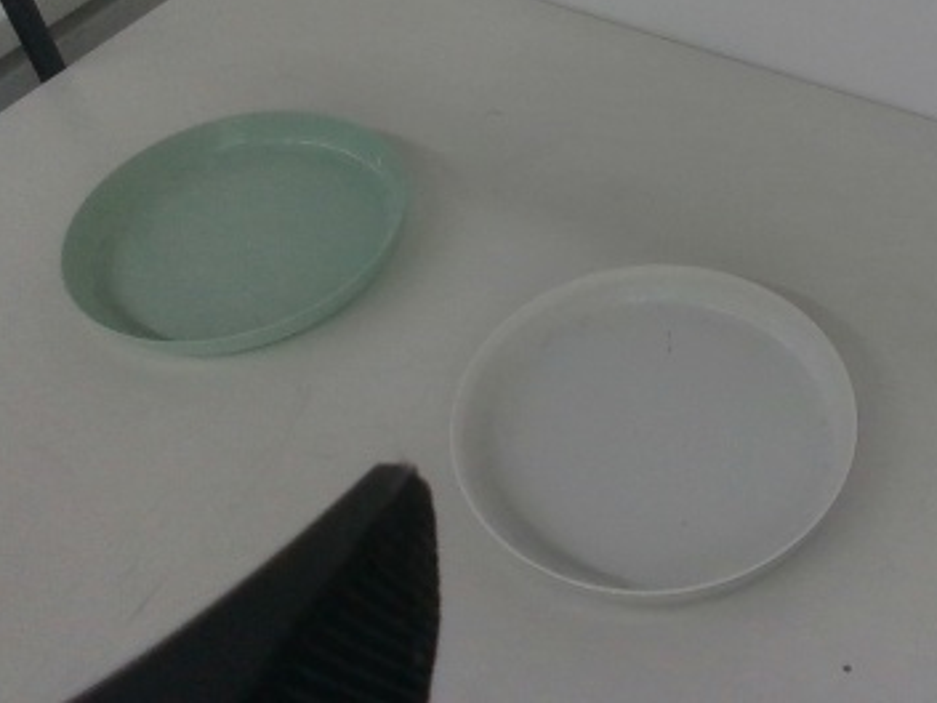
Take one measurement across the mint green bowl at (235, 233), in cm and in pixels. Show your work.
Real span: about 18.3 cm
Edges: (70, 289), (403, 178)
Span in pixels = sqrt((403 - 70)^2 + (289 - 178)^2) = 351 px
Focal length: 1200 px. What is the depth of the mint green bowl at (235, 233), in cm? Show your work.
Distance = focal length * real span / span in pixels = 1200 * 18.3 / 351 = 62.6 cm
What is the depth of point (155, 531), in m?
0.544
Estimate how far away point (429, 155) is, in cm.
71.7
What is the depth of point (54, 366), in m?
0.622
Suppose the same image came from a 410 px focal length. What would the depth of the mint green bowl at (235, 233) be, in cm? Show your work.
Distance = focal length * real span / span in pixels = 410 * 18.3 / 351 = 21.4 cm
